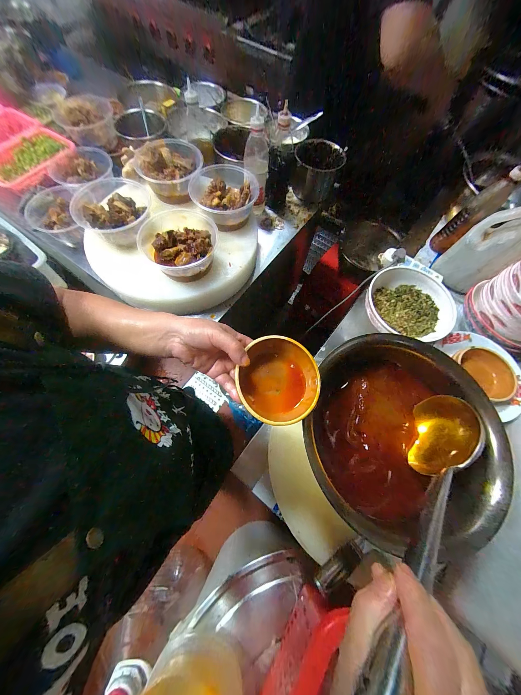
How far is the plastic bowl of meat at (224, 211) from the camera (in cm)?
58.8
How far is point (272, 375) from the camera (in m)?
0.284
